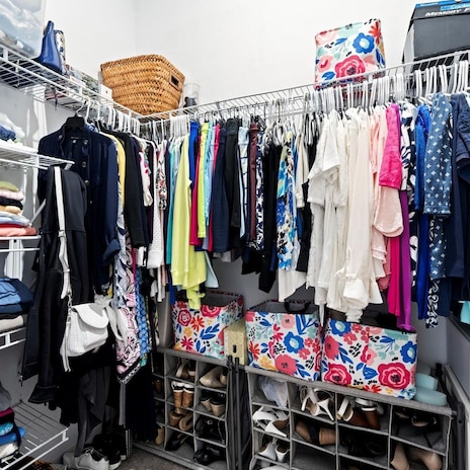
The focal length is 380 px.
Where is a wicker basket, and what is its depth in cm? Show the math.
Pixel: (144, 83)
Edges: (101, 73), (181, 91)
Size in the image = sqrt((181 - 101)^2 + (91 - 73)^2) = 82 px
Actual size ≈ 37.1 cm
Depth = focal length * actual size / size in the image = 380 * 37.1 / 82 = 171.9 cm
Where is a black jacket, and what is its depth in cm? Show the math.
Pixel: (52, 286)
Edges: (40, 401), (72, 172)
Size in the image = sqrt((72 - 40)^2 + (401 - 172)^2) = 231 px
Actual size ≈ 71.4 cm
Depth = focal length * actual size / size in the image = 380 * 71.4 / 231 = 117.5 cm
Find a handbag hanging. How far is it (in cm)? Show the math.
Pixel: (83, 313)
Edges: (55, 169), (87, 351)
Size in the image = sqrt((87 - 55)^2 + (351 - 169)^2) = 185 px
Actual size ≈ 57.8 cm
Depth = focal length * actual size / size in the image = 380 * 57.8 / 185 = 118.7 cm
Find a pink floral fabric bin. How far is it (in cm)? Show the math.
Pixel: (370, 359)
Edges: (323, 344), (415, 372)
Size in the image = sqrt((415 - 323)^2 + (372 - 344)^2) = 96 px
Actual size ≈ 32.2 cm
Depth = focal length * actual size / size in the image = 380 * 32.2 / 96 = 127.5 cm
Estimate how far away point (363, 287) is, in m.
1.15
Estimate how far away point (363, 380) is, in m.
1.28
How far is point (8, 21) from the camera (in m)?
1.09
